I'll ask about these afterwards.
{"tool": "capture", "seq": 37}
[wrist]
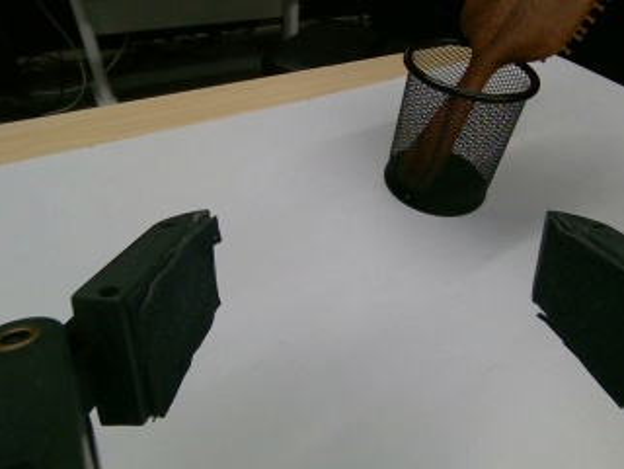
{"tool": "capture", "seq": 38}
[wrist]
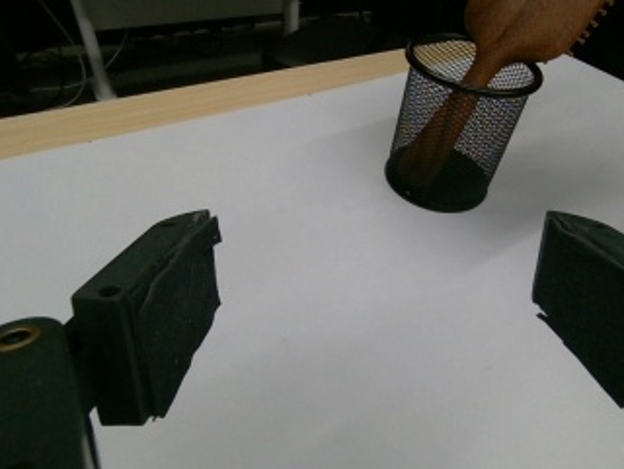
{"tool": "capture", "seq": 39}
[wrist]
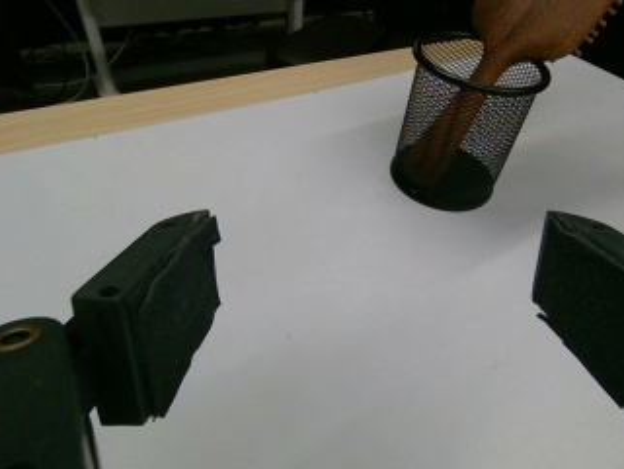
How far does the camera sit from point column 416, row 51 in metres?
0.268 meters
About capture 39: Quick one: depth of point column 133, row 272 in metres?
0.077 meters
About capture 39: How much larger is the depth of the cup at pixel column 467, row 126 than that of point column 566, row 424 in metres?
0.060 meters
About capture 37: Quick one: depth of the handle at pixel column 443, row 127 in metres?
0.266 meters
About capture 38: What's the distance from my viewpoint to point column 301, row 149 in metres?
0.355 meters
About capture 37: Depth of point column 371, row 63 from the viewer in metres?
0.545 meters
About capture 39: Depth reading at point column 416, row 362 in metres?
0.220 meters
